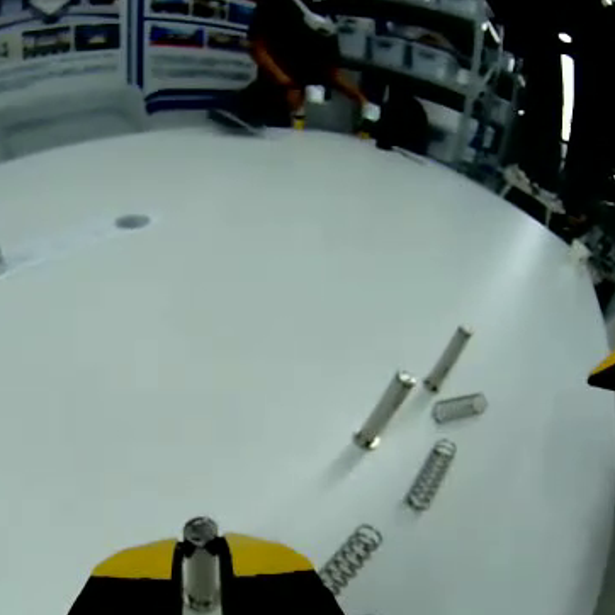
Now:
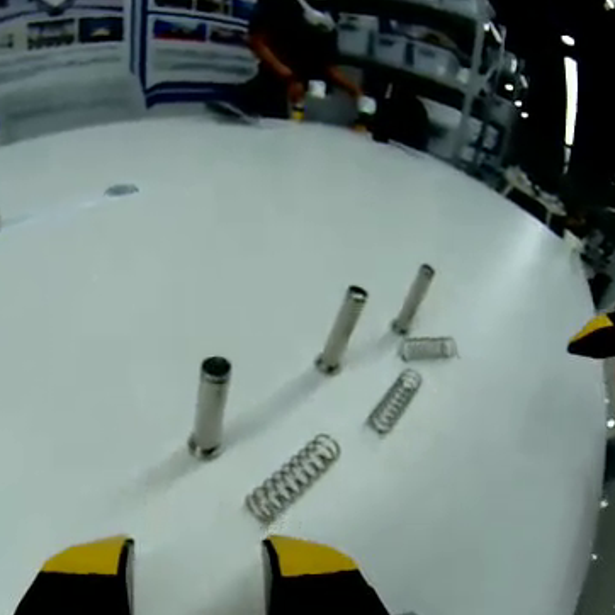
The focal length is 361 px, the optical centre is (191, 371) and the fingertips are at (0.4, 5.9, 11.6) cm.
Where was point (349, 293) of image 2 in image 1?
[396, 375]
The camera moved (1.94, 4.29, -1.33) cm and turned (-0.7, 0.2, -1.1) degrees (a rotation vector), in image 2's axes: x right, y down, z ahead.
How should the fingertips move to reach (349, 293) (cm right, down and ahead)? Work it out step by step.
Match in image 1: (396, 375)
Lens distortion: too large to triangulate
Depth by eye ≈ 17.1 cm
Right of the camera ≈ 8.2 cm
Down from the camera ≈ -4.1 cm
Offset = (right, down, depth) - fingertips = (8.2, -4.1, 17.1) - (0.4, 5.9, 11.6) = (7.8, -10.0, 5.5) cm
Between the fingers? no
